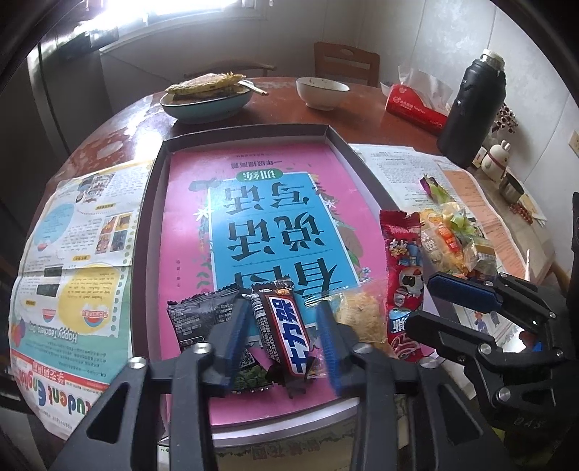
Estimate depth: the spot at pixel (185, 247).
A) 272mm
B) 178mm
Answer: B
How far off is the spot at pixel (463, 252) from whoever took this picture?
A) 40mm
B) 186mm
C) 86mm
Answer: B
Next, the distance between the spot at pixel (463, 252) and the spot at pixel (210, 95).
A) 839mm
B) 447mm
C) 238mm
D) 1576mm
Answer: B
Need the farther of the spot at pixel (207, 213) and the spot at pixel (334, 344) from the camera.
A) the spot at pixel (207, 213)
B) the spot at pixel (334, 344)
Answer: A
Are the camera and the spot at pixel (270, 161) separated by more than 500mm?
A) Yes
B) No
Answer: B
